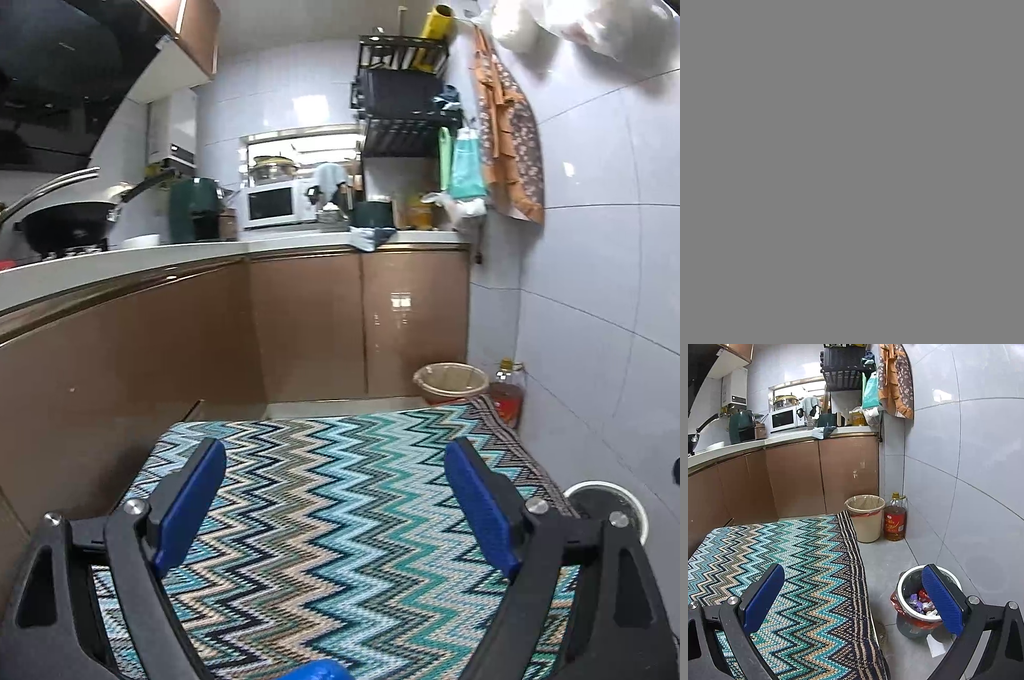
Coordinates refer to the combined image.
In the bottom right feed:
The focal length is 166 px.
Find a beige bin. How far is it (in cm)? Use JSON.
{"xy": [865, 519], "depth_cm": 108.7}
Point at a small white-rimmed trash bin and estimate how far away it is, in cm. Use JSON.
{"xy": [903, 589], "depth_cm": 55.3}
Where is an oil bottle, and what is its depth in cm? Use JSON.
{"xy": [895, 521], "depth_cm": 113.0}
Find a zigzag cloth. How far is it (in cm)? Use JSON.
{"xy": [792, 565], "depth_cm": 37.3}
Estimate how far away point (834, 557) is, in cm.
39.4
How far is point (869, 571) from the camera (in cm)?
95.6
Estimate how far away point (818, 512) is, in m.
1.421
